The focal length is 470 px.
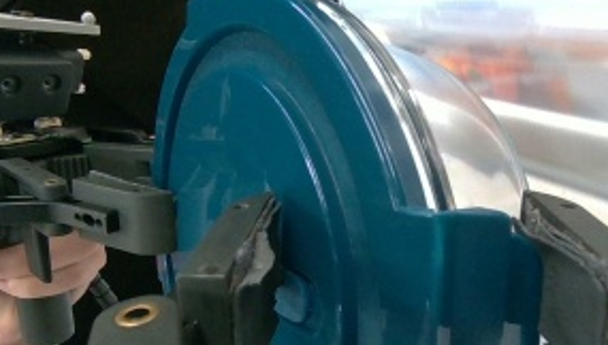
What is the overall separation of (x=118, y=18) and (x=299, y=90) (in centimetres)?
110.9

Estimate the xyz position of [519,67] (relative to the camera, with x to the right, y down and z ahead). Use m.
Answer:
(0.085, -0.042, 0.175)

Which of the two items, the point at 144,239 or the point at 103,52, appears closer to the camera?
the point at 144,239

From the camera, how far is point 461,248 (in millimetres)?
65

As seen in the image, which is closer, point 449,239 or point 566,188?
point 449,239

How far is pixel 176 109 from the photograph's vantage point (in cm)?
17.9

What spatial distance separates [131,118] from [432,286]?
1.198 meters

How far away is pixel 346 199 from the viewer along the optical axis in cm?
8.0

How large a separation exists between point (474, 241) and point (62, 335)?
0.879 feet

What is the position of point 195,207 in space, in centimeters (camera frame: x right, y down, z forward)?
(-3.8, 1.3, 17.2)

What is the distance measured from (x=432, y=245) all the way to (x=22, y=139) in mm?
221

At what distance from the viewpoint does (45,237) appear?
19.7 centimetres

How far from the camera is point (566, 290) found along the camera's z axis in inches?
2.84

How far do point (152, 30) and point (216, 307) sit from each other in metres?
1.152

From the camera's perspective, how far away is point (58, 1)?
101.8 centimetres

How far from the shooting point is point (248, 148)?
0.114 m

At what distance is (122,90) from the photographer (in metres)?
1.153

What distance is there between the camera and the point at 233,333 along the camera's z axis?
6.8 cm

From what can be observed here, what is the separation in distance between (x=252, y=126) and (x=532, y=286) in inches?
2.69

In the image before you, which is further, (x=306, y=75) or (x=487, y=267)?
(x=306, y=75)

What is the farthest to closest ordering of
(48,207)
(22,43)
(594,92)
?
(22,43)
(48,207)
(594,92)

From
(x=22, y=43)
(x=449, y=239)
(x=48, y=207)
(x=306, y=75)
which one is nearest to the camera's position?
(x=449, y=239)

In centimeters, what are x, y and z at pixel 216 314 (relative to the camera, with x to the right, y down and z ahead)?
(-1.2, 2.0, 6.7)
